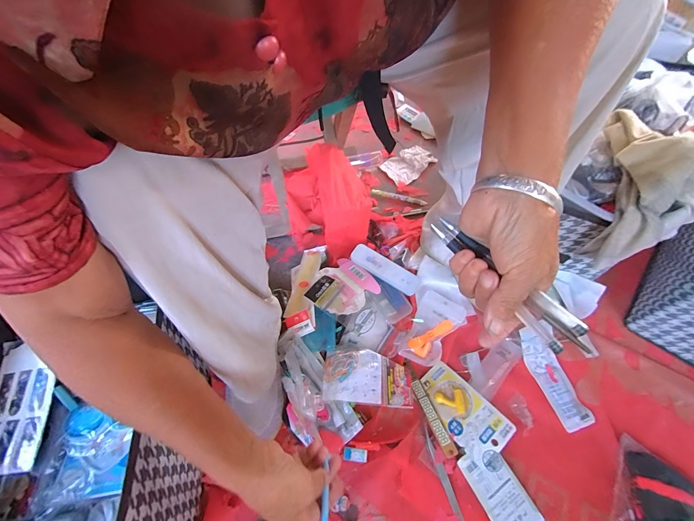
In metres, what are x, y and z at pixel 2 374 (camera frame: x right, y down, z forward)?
(-0.526, 0.174, 0.447)

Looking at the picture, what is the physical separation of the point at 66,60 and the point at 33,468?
0.554m

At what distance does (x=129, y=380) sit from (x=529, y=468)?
526mm

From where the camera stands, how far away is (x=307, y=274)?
0.569 m

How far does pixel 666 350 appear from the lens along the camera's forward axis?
50.4 cm

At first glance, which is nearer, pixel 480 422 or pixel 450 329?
pixel 480 422

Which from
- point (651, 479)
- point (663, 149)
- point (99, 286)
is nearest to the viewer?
point (99, 286)

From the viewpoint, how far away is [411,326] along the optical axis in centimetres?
53.7

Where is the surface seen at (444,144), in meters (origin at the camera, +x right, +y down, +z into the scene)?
(0.121, -0.144, 0.362)

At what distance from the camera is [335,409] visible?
0.459m

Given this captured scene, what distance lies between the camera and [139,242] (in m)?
0.193

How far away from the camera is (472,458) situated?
416 mm

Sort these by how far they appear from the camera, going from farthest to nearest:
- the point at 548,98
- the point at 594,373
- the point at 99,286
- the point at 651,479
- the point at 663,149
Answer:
the point at 594,373 → the point at 651,479 → the point at 663,149 → the point at 99,286 → the point at 548,98

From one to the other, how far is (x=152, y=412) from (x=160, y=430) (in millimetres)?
17

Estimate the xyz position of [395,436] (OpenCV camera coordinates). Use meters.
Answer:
(0.075, 0.271, 0.450)

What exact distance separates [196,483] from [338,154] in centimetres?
60.1

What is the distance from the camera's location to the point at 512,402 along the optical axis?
471 mm

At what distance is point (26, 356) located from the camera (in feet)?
1.477

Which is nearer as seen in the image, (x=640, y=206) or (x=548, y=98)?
(x=548, y=98)

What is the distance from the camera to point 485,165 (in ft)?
0.715

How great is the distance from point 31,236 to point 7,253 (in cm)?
1.9

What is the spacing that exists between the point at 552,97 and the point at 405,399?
41.8 centimetres

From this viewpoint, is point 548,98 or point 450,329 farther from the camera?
point 450,329
